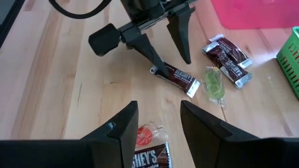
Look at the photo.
Measured along the approach axis, the fingertips are short of the red sweet near x=146, y=135 by 0.064 m.
Relative to the gripper, the red sweet near x=146, y=135 is on the left.
